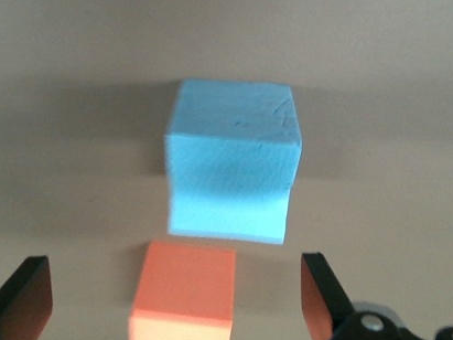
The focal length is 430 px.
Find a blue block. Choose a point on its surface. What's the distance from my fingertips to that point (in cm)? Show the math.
Where the fingertips would meet: pixel (176, 262), depth ≈ 16.4 cm
Blue block: pixel (232, 140), depth ≈ 19.0 cm
Ahead = object depth − fingertip depth = 19.0 − 16.4 = 2.6 cm
Right of the fingertips ≈ 2.3 cm
Down from the fingertips ≈ -4.5 cm
Distance = √(ahead² + right² + down²) = √(2.6² + 2.3² + (-4.5)²) = 5.7 cm
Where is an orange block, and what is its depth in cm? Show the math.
Location: (181, 320)
Edges: (134, 304), (233, 309)
Span in the image = √((233 − 134)² + (309 − 304)²) = 99 px
True span ≈ 6.3 cm
Depth = focal length × true span / span in the image = 430 × 6.3 / 99 = 27.4 cm
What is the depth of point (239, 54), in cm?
24.0
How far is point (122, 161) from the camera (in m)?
0.284
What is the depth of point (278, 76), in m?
0.244
